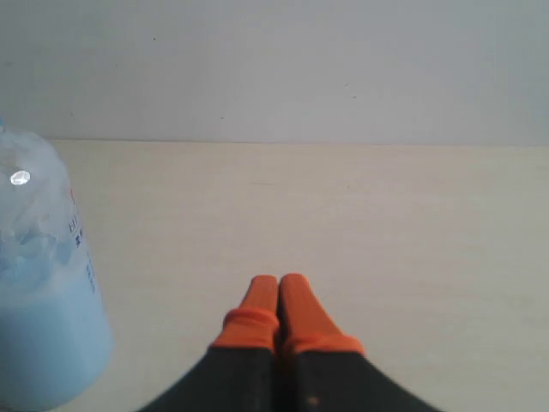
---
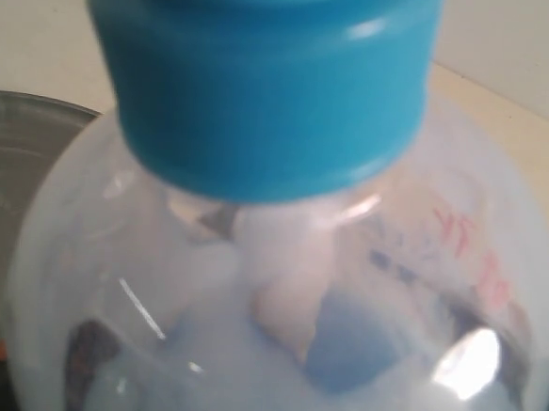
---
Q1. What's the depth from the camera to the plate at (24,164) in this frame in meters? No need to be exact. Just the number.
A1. 0.26

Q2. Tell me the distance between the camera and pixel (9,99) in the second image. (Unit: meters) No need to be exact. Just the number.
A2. 0.27

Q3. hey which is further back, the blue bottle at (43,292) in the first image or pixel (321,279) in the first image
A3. pixel (321,279) in the first image

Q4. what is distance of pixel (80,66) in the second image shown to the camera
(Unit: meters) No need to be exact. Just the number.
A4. 0.33

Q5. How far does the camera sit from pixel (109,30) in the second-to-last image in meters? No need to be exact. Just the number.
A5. 0.60

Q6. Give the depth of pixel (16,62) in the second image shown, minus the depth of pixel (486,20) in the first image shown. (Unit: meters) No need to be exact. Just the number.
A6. -0.25

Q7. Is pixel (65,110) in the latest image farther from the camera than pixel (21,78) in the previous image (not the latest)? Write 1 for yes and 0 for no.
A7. 0

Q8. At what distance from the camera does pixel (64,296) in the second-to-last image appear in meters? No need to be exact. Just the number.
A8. 0.26

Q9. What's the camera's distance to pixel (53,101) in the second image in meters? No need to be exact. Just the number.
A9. 0.28

